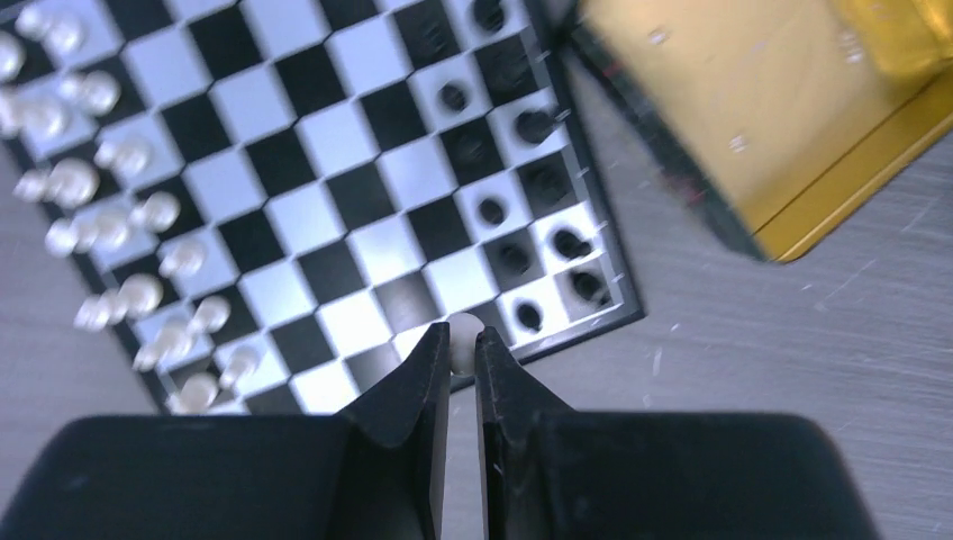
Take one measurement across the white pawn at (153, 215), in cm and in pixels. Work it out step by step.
Real span ≈ 2.3 cm
Opposite edges: (142, 227), (172, 196)
Apparent span = √((172 − 142)² + (227 − 196)²) = 43 px
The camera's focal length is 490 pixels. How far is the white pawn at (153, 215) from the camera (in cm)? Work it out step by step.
Depth = focal length × real span ÷ apparent span = 490 × 2.3 ÷ 43 = 26.2 cm
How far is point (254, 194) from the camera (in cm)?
25.5
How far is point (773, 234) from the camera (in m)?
0.28
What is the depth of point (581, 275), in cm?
27.3
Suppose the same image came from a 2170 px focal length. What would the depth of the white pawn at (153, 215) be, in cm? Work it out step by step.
Depth = focal length × real span ÷ apparent span = 2170 × 2.3 ÷ 43 = 116.1 cm
